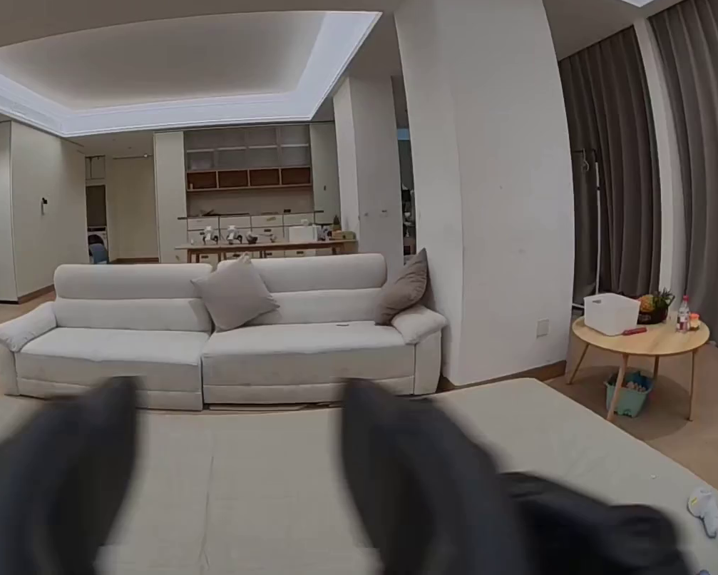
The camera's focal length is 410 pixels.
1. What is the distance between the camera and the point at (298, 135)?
That's 5.43 m.
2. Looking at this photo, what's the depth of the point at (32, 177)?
Looks like 3.96 m.
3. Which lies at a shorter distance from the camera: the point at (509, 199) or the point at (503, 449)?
Closer: the point at (503, 449)
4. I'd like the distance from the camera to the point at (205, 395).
Roughly 2.06 m.
